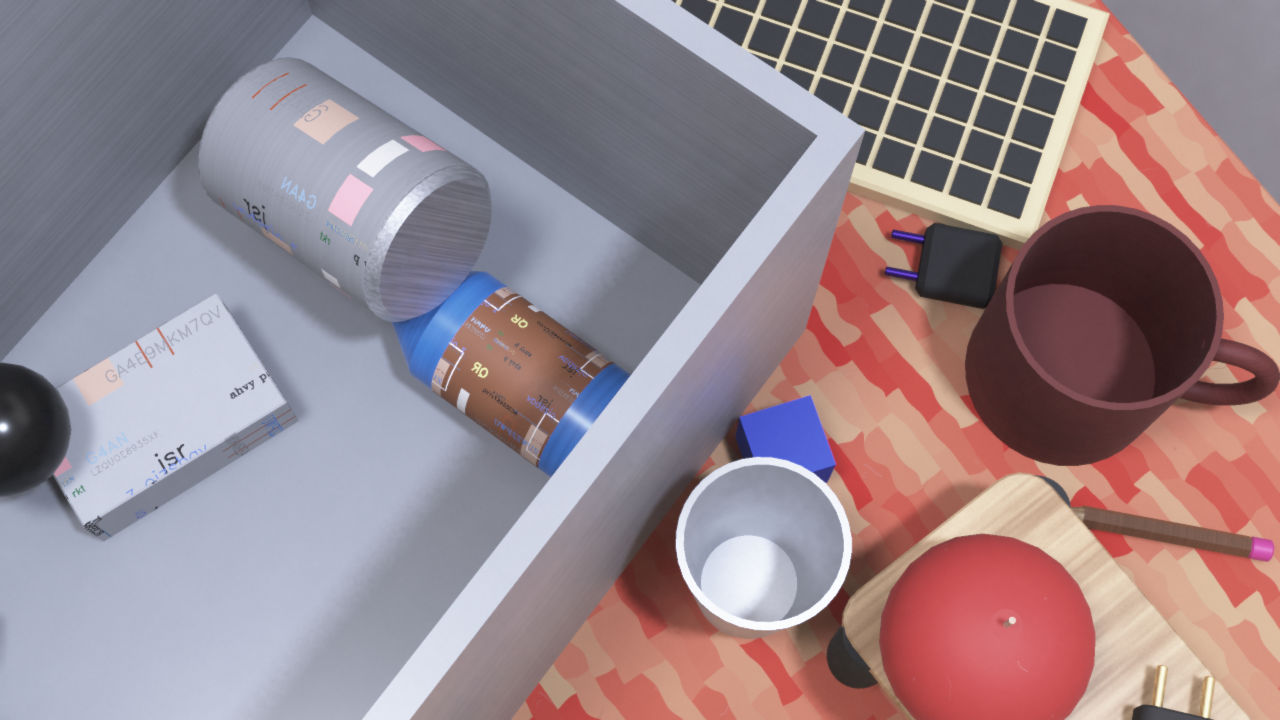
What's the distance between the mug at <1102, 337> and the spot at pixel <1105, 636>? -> 16.1 cm.
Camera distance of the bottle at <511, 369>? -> 75.4 cm.
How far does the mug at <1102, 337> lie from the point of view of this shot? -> 81.8 cm.
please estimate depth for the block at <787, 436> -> 77.3 cm.
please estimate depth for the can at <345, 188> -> 71.0 cm.
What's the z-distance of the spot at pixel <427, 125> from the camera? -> 85.0 cm.
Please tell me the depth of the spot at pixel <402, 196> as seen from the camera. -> 70.2 cm.
